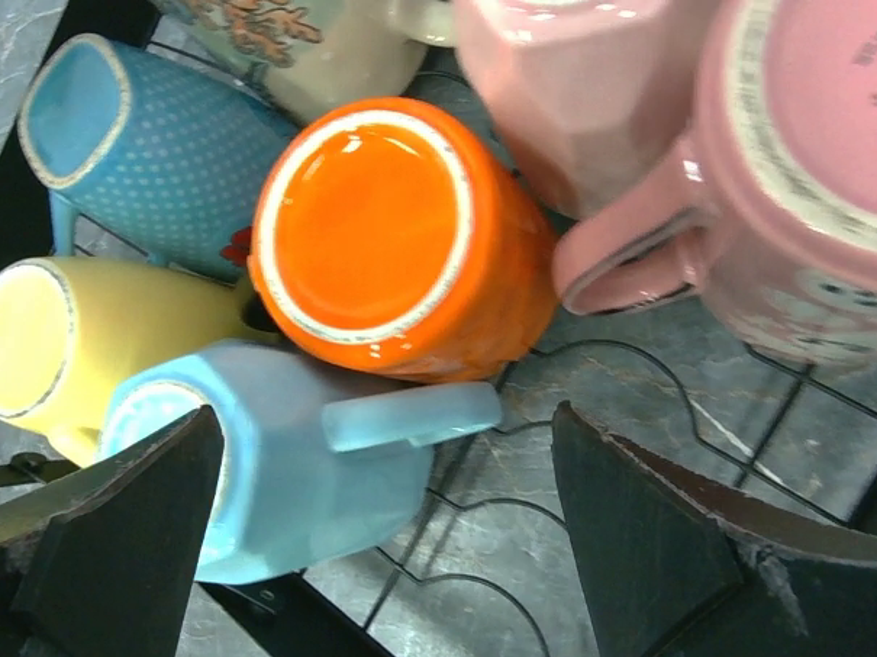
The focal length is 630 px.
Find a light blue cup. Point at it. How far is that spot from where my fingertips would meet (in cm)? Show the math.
Where the fingertips would meet: pixel (384, 421), depth ≈ 15.0 cm
Light blue cup: pixel (332, 434), depth ≈ 18.5 cm
Forward = object depth − fingertip depth = 18.5 − 15.0 = 3.5 cm
Right of the fingertips ≈ -1.6 cm
Down from the fingertips ≈ 0.8 cm
Straight-line distance = √(forward² + right² + down²) = √(3.5² + (-1.6)² + 0.8²) = 3.9 cm
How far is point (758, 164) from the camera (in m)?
0.115
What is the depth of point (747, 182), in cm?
11.6
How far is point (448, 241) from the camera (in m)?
0.173
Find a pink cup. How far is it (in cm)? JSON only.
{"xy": [818, 211], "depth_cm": 11.0}
